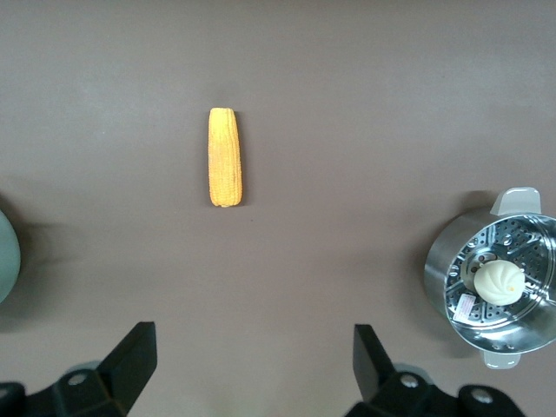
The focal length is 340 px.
Could you work out the distance between the spot at (438, 27) and the spot at (425, 281)?
1: 424 millimeters
2: 247 millimeters
1
Depth of the spot at (408, 271) from the viewer?
1: 607 millimeters
2: 1424 millimeters
3: 2182 millimeters
4: 930 millimeters
1
How far does the camera sit from the spot at (68, 285)?
1: 395 millimeters
2: 600 millimeters
2
How far is the spot at (135, 108) from me, looking through this camera?
1: 254 millimeters
2: 1163 millimeters
3: 2489 millimeters
4: 543 millimeters
4
How far into the scene is the spot at (425, 281), counting from the camera?
1: 329 millimeters
2: 100 millimeters
3: 598 millimeters
4: 181 millimeters
3
